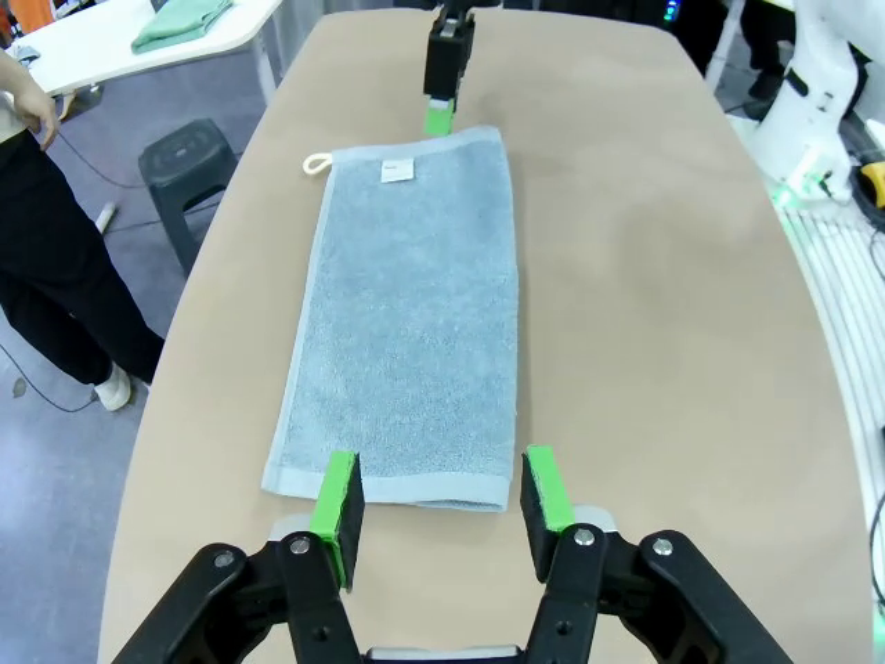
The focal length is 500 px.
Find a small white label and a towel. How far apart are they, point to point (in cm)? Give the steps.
Small white label: at (397, 169), depth ≈ 47.9 cm
Towel: at (408, 306), depth ≈ 39.7 cm
Gap in the image plane ≈ 14.5 cm
Depth gap = 47.9 − 39.7 = 8.2 cm
Straight-line distance = √(gap in the image plane² + depth gap²) = √(14.5² + 8.2²) = 16.7 cm
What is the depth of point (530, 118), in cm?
52.8
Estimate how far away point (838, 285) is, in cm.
57.9
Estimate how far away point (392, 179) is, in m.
0.472
